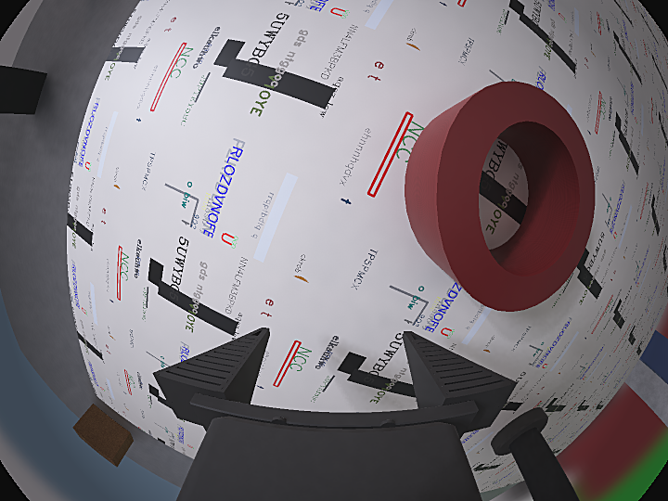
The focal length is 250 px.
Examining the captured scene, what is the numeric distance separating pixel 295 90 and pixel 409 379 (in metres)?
0.219

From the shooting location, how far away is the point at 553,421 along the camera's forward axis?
220mm

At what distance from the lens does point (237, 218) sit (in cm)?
14.0

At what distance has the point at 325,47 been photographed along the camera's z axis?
0.110m

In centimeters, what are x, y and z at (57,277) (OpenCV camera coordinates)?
(-193.6, 19.2, 91.8)

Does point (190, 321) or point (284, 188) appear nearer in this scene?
point (284, 188)

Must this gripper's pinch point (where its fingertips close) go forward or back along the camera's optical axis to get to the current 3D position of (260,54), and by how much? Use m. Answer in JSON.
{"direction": "back", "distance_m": 0.017}

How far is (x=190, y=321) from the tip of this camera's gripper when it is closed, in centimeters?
11.7

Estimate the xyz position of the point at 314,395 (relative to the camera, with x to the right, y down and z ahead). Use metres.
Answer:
(-0.016, 0.120, 0.178)

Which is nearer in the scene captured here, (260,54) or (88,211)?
(260,54)

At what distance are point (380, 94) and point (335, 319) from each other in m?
0.142

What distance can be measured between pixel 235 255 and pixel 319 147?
8.3cm

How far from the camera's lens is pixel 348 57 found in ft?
0.368

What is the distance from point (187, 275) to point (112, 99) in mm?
163

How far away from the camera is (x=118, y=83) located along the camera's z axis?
10.9cm

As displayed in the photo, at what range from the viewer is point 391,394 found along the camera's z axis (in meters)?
0.178

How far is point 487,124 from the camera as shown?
7.9cm

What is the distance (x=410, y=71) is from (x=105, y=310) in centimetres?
32.4

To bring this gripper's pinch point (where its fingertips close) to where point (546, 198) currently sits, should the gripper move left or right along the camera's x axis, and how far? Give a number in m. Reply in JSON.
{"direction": "right", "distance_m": 0.134}

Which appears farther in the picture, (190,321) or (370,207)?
(190,321)

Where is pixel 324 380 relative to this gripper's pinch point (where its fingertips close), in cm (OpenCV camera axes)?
(-0.9, 5.6, 4.5)

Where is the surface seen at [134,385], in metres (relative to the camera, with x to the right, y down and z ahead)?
(-0.239, 0.162, 0.194)

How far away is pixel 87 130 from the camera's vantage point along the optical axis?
118 mm

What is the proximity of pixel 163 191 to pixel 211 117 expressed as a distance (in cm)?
5.9

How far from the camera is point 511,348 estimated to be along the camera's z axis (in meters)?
0.166
